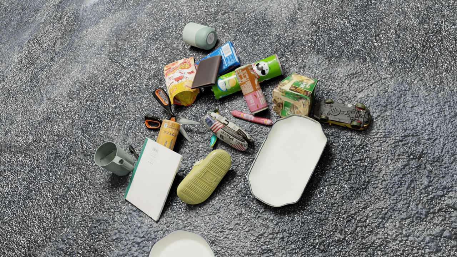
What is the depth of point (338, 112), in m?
0.901
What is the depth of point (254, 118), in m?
1.011
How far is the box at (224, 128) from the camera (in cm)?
98.2
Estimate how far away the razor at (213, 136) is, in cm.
104.1
